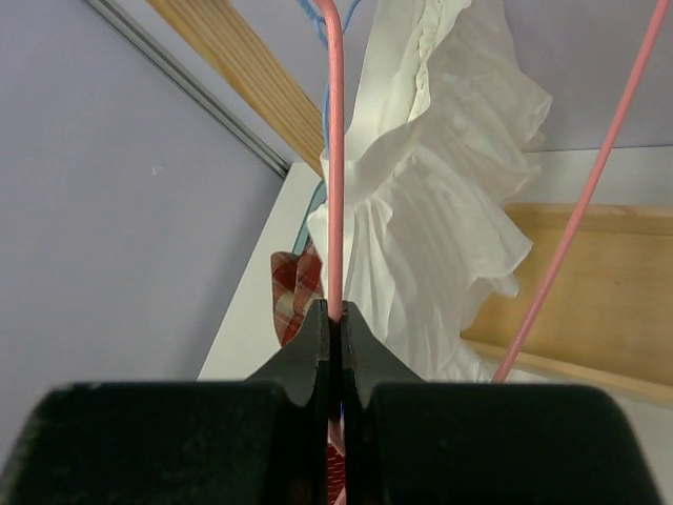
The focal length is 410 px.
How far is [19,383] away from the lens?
0.68m

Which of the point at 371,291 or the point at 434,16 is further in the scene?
the point at 434,16

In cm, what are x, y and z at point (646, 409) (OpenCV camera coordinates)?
(35.7, 17.8, 47.6)

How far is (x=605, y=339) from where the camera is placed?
1.712 feet

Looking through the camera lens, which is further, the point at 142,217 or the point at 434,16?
the point at 142,217

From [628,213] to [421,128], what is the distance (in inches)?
15.52

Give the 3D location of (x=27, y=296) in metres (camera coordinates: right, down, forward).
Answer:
(-0.521, 0.065, 0.678)

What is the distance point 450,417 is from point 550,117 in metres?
0.69

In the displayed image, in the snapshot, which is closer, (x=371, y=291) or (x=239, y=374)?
(x=371, y=291)

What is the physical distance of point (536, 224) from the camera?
637 millimetres

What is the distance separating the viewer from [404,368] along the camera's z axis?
87 mm

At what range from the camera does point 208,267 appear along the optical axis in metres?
0.95

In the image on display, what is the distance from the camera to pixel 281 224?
3.202 feet

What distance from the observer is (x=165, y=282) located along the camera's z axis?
34.21 inches

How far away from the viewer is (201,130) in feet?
2.92

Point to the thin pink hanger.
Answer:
(334,158)

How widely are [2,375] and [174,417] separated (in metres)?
0.85

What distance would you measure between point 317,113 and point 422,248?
17.8 cm
